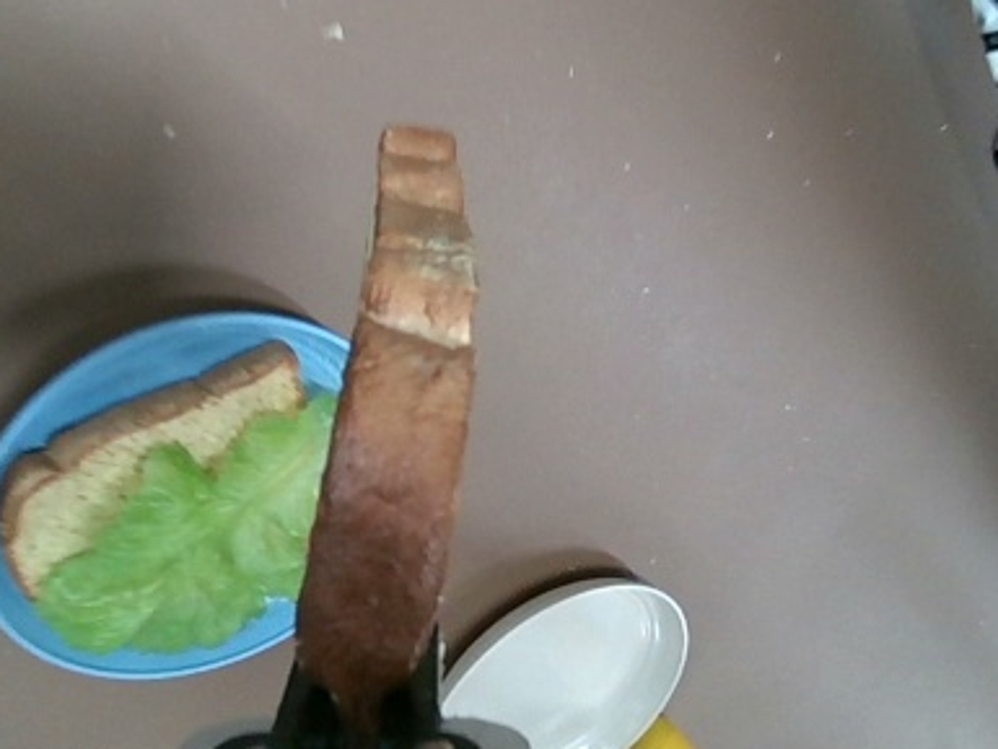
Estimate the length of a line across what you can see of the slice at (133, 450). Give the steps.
Physical size ≈ 14.5 cm
Opposite edges: (3, 544), (282, 345)
Apparent size = √((282 - 3)² + (544 - 345)²) = 343 px
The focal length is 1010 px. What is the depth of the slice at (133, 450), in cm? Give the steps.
Depth = focal length · physical size / apparent size = 1010 · 14.5 / 343 = 42.7 cm
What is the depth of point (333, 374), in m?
0.466
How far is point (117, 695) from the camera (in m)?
0.529
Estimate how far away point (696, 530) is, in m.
0.686
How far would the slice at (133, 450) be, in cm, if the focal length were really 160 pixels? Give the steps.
Depth = focal length · physical size / apparent size = 160 · 14.5 / 343 = 6.8 cm
